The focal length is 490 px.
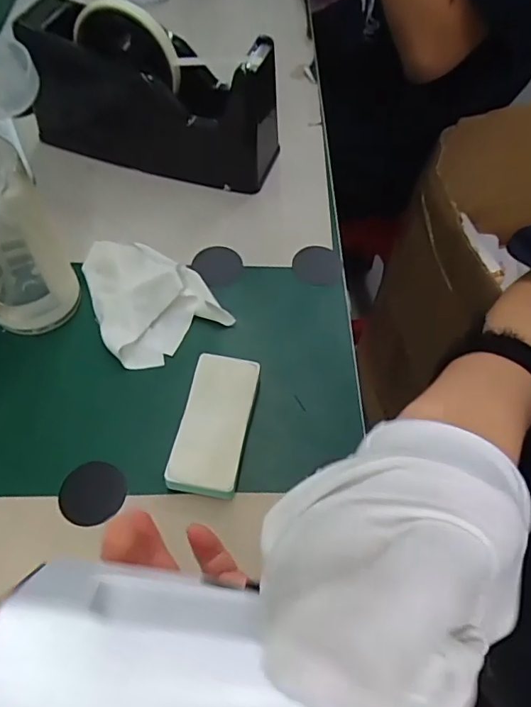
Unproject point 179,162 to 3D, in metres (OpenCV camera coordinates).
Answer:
(-0.072, -0.159, 0.422)

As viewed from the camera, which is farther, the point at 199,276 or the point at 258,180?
the point at 258,180

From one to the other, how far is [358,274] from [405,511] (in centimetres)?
122.3

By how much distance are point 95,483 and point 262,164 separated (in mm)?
289

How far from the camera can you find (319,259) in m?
0.390

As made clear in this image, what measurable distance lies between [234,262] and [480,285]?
296 millimetres

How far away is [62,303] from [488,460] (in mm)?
274

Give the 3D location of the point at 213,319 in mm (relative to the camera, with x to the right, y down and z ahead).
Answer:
(-37, -24, 351)

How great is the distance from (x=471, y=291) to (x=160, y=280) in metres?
0.365

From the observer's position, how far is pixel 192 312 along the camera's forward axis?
352 mm

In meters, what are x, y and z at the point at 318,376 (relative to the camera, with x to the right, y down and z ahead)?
(0.035, 0.016, 0.332)

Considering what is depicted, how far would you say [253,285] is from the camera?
0.371 m

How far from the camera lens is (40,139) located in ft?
1.494

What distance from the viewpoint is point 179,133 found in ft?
1.331

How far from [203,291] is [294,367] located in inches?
3.43

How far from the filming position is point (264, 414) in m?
0.316

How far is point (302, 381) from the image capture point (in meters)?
0.331

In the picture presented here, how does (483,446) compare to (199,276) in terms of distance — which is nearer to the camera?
(483,446)

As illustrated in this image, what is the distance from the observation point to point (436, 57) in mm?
608

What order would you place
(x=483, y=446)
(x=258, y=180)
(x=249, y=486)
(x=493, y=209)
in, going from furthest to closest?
(x=493, y=209) > (x=258, y=180) > (x=249, y=486) > (x=483, y=446)

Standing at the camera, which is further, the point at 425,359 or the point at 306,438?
the point at 425,359

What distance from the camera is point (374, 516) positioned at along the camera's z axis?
0.120 metres

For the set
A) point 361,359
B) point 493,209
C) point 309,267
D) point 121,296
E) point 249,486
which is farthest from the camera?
point 361,359
